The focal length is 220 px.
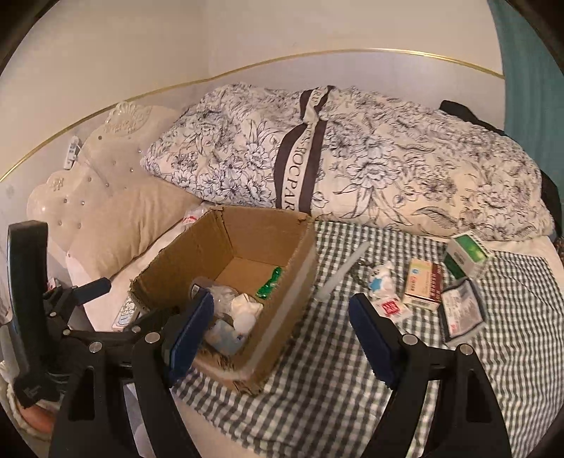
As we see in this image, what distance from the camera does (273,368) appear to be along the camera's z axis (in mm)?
294

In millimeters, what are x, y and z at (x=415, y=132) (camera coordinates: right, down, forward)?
(413, -324, 526)

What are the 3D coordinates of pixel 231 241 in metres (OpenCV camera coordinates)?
(-0.117, 0.011, 0.496)

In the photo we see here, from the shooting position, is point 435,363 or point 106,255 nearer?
point 435,363

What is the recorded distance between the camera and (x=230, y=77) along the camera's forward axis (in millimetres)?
1286

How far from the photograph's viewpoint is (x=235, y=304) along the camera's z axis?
1.200ft

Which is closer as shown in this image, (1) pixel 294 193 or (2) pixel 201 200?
(1) pixel 294 193

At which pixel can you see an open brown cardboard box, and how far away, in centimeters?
[293, 268], 28.6 centimeters

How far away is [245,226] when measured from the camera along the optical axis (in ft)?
1.45

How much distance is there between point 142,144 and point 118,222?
741 mm

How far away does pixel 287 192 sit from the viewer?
1.915 ft

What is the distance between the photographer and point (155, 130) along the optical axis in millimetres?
1054

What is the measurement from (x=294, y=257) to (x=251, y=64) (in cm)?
153.0

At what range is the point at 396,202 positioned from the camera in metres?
0.47

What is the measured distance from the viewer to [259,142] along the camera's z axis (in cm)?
62.1

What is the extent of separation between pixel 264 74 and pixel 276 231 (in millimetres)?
1324

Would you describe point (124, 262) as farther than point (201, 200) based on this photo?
No

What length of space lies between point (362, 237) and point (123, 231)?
687mm
